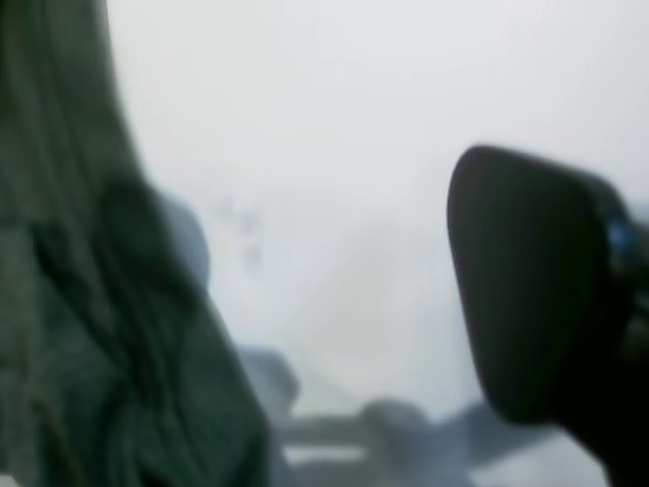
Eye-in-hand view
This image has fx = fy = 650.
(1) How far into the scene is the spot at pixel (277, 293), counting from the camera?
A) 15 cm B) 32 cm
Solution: A
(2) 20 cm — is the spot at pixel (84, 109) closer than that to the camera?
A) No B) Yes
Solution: B
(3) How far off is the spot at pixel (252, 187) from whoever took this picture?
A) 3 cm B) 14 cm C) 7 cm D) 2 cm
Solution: B
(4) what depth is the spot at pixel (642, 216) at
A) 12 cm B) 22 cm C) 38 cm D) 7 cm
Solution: A
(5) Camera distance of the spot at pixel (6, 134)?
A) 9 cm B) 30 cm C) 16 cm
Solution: C
